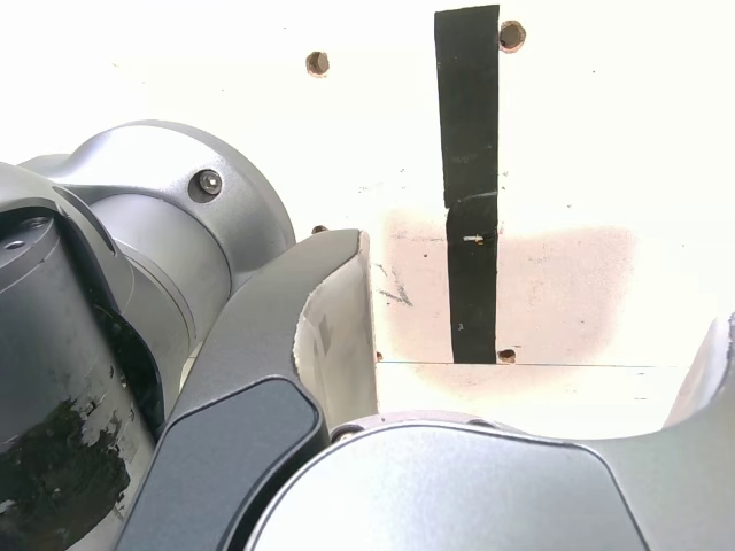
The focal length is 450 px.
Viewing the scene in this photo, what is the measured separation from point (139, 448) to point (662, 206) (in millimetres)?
192

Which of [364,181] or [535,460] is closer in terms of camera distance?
[535,460]

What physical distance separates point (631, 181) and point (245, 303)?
14.4 cm

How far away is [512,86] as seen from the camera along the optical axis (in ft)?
0.488

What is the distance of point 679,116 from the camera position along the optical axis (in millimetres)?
146

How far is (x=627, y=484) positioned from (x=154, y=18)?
0.608 ft

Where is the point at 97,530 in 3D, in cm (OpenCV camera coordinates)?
(-7.0, 6.7, 11.6)

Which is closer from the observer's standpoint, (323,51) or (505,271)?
(323,51)

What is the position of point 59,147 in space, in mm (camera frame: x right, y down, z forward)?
(-129, -54, 188)

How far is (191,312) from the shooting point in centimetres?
15.3

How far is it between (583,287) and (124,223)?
0.582 feet

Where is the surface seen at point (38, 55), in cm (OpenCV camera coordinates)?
(-12.3, -8.3, 16.8)

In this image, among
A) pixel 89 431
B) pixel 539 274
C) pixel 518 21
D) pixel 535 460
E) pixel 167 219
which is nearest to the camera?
pixel 535 460

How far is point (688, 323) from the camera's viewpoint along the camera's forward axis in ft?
0.613

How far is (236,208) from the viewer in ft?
0.566

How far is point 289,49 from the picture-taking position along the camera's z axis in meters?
0.153

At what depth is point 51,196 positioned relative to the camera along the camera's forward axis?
9.7 centimetres

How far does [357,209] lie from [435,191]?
0.105 feet

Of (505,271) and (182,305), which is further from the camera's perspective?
(505,271)

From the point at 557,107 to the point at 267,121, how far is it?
10.3 centimetres

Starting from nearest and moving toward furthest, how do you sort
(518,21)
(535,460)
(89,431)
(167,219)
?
(535,460) < (89,431) < (518,21) < (167,219)

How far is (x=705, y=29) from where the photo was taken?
5.21 inches

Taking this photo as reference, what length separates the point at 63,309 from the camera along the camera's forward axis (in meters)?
0.099
